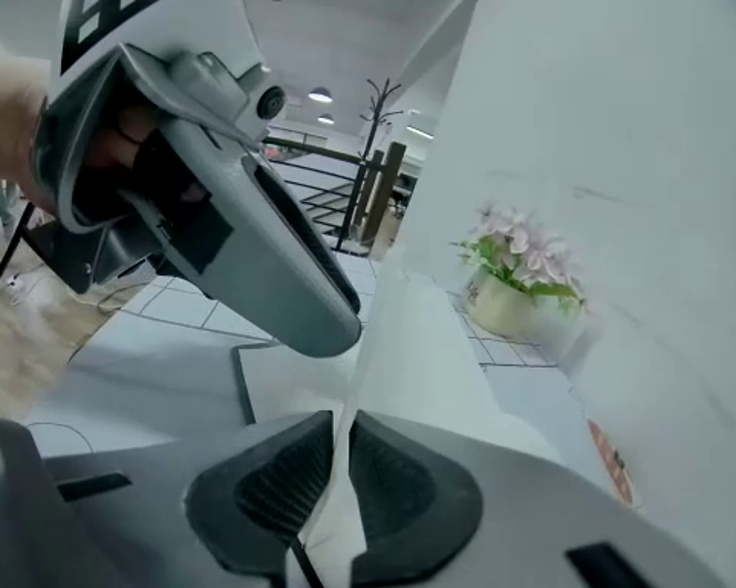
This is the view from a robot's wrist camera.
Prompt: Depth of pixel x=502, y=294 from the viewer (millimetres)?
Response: 333 mm

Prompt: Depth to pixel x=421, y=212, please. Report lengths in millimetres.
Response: 1096 mm

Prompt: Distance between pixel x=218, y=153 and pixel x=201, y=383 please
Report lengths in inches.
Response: 6.1 in

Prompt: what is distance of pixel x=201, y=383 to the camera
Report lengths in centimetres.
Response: 13.8 cm

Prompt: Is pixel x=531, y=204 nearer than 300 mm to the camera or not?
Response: nope

